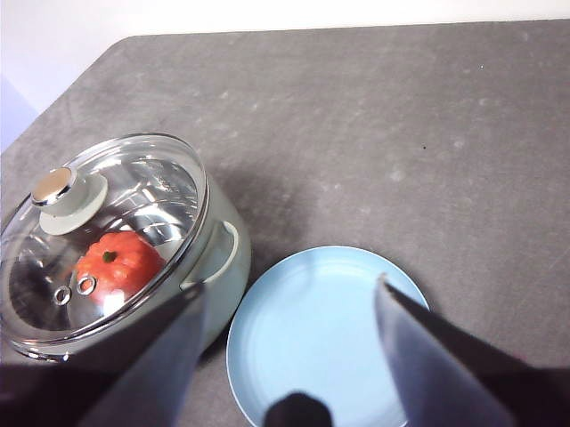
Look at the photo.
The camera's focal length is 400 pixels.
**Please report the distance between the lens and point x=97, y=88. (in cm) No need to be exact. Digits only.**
87

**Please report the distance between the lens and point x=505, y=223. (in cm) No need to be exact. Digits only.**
42

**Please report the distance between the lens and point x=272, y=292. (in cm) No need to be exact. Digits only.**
44

